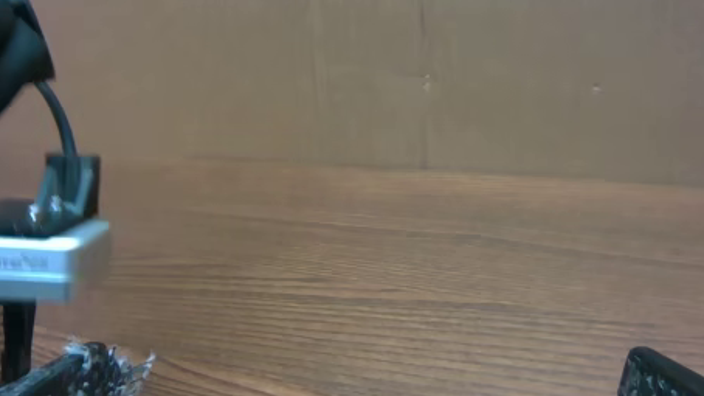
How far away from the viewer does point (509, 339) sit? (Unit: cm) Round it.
36cm
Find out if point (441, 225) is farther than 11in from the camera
yes
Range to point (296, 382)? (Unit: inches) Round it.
14in
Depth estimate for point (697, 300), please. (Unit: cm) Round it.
38cm
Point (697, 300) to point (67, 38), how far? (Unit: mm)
891mm
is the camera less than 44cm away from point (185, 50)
no
